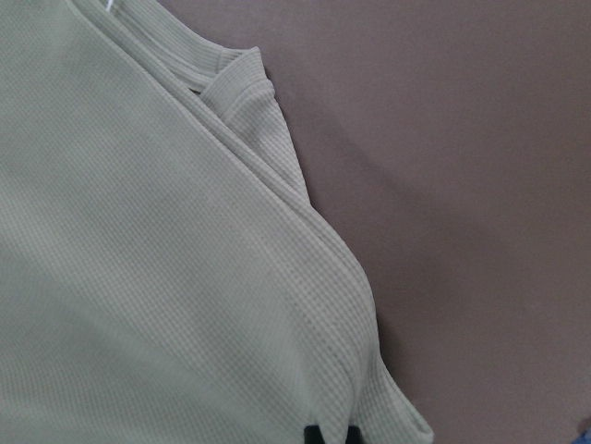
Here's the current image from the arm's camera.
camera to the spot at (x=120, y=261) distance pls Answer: 19.3 centimetres
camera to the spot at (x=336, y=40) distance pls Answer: 20.2 centimetres
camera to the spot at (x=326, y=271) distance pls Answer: 16.0 centimetres
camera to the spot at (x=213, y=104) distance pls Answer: 20.6 centimetres
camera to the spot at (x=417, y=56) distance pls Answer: 19.7 centimetres
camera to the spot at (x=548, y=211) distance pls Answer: 18.7 centimetres
